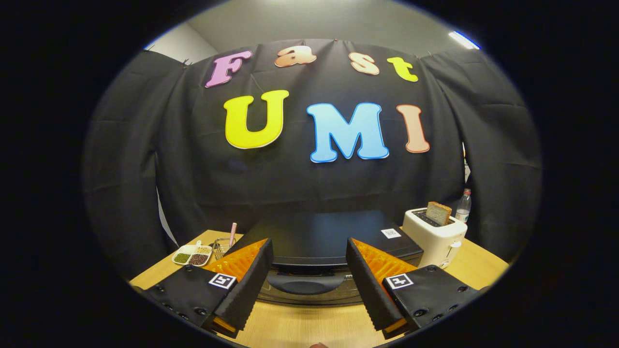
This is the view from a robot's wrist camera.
Say whether the toaster oven at (329, 236) is located less than 0.4m from the camera that shot this.
Answer:
yes
Does the white toaster at (435, 236) fall at a range of less than 0.1m from the camera?
Answer:
no
What distance separates the spot at (227, 244) from the camera in m? Number only.
Answer:
0.427
Depth to the spot at (308, 196), please. Use m. Number only.
Answer:
0.649
How far off is the spot at (215, 214) from whoever took this picture in m? Number only.
Answer:
0.635
From where the camera sits, does the spot at (382, 97) lie nearer than the spot at (358, 236)?
Answer:
no
What's the camera's distance to the spot at (389, 146) in m? Number only.
Answer:
0.649
Is the spot at (336, 270) less than 0.1m out from the lens?
Answer:
no
